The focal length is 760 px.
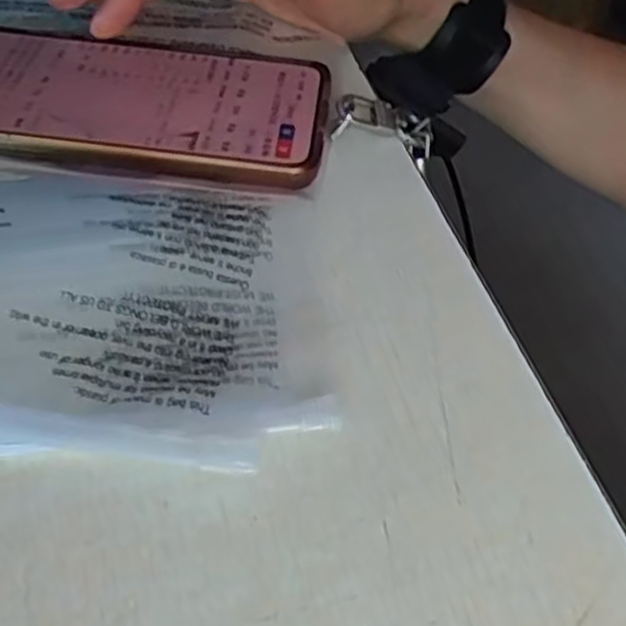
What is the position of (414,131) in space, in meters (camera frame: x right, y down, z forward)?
(0.042, -0.076, 0.319)

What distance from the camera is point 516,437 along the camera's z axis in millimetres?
221

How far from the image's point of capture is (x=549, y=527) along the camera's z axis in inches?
8.00

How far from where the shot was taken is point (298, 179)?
28.2 cm

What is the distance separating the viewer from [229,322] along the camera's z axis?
23.5cm

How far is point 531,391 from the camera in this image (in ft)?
0.762

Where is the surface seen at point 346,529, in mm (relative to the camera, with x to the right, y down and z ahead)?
(8, 56, 199)

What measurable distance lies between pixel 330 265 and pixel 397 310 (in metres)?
0.027

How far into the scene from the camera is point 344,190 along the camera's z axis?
0.283 meters

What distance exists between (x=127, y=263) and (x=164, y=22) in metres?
0.178

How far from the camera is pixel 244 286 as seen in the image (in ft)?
0.795

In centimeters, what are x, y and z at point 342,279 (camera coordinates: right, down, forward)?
(1.0, -1.1, 25.7)

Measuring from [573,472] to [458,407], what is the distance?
35 millimetres

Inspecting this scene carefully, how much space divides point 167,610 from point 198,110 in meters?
0.189

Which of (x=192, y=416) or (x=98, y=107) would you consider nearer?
(x=192, y=416)

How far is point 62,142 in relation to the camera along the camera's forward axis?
0.916 ft

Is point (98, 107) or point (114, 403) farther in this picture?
point (98, 107)

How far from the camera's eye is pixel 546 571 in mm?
195

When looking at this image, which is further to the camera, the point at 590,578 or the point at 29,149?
the point at 29,149

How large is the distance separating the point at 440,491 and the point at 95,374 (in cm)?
10.2

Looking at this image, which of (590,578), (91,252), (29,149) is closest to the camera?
(590,578)

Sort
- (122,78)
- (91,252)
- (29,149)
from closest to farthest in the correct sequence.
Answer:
(91,252) → (29,149) → (122,78)

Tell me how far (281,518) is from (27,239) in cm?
12.3
